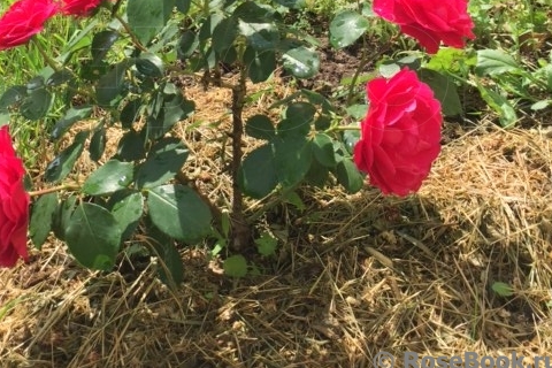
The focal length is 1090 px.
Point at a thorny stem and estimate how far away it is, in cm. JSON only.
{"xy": [237, 160], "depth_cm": 88.0}
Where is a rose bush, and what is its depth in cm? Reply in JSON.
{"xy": [202, 50], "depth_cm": 80.4}
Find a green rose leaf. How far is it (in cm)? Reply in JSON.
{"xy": [150, 6], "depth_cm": 76.1}
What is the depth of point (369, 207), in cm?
92.8
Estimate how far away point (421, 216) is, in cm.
92.2
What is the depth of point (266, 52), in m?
0.795
